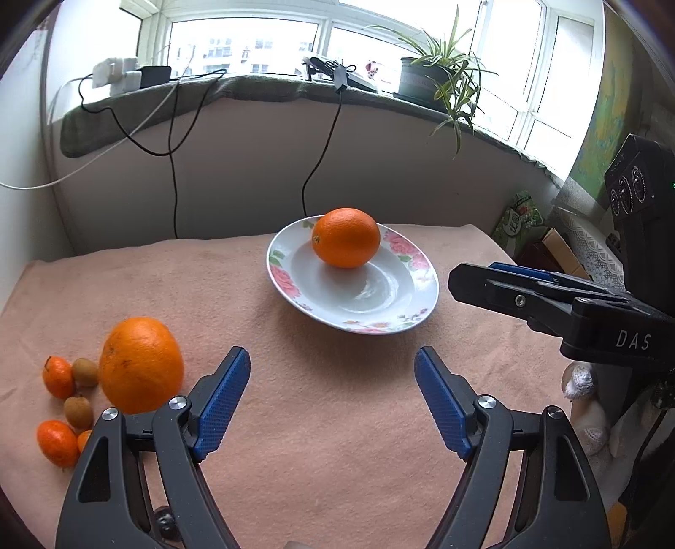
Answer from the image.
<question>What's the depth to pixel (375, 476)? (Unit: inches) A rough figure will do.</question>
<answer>The camera is 6 in from pixel (375, 476).</answer>
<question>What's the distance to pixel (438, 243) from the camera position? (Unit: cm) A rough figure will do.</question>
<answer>38 cm, roughly.</answer>
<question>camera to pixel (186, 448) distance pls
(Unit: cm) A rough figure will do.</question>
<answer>Depth: 5 cm.</answer>
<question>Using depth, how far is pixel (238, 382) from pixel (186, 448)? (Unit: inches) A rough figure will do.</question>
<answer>About 2 in, straight-line.</answer>
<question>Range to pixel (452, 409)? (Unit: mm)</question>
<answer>It's roughly 72 mm from the lens.</answer>
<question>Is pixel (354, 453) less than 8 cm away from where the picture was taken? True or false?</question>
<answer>false</answer>
